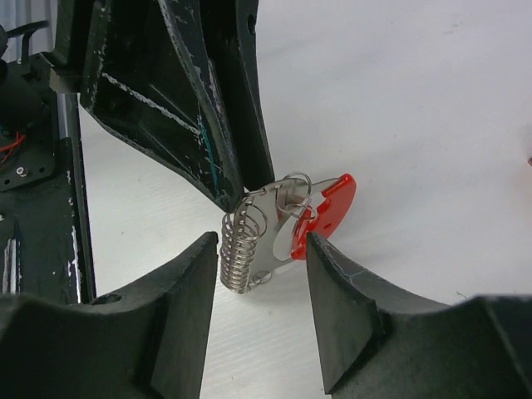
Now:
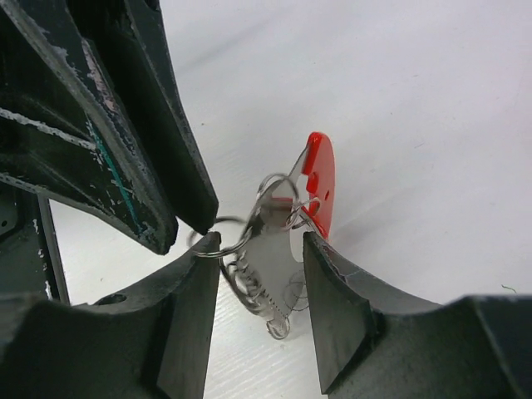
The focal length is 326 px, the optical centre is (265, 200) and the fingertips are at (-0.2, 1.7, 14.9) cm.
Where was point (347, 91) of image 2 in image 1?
[365, 112]
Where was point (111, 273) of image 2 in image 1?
[132, 229]
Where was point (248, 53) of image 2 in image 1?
[287, 62]
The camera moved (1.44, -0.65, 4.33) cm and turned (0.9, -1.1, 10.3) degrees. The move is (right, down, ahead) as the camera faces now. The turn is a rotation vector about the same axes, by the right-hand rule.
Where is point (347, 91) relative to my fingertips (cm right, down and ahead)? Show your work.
Match in image 1: (365, 112)
Lens distortion: small
Without the rotation = (365, 112) rotated by (-0.9, 1.1, -10.3) degrees = (354, 100)
Shift in y = 100 - 91 = 9 px, too small to triangulate
Depth ≈ 30.0 cm
Right of the camera = (x - centre x) · depth / focal length = (347 - 265) · 30.0 / 326 = 7.5 cm
Down from the camera = (y - centre y) · depth / focal length = (91 - 200) · 30.0 / 326 = -10.0 cm
From the fingertips = (right, down, depth) - fingertips = (7.5, -10.0, 30.0) - (-0.2, 1.7, 14.9) = (7.7, -11.7, 15.1) cm
If I closed now, would that point be between the fingertips? no
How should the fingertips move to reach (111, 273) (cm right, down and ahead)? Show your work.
Match in image 1: (132, 229)
Lens distortion: small
Without the rotation = (132, 229) rotated by (-0.9, 1.1, -10.3) degrees = (147, 257)
Shift in x = 147 - 111 = 36 px
Pixels from centre = 147 - 265 = -118 px
Depth = (focal length · move right - pixels from centre · move ahead) / shift = (326 · 1.44 - (-118) · 4.33) / 36 = (469.44 - (-510.94)) / 36 = 980.38 / 36 = 27.2 cm
Right of the camera ≈ -13.0 cm
Down from the camera ≈ 6.2 cm
From the fingertips = (right, down, depth) - fingertips = (-13.0, 6.2, 27.2) - (-0.2, 1.7, 14.9) = (-12.8, 4.5, 12.3) cm
If I closed now, would that point be between the fingertips? no
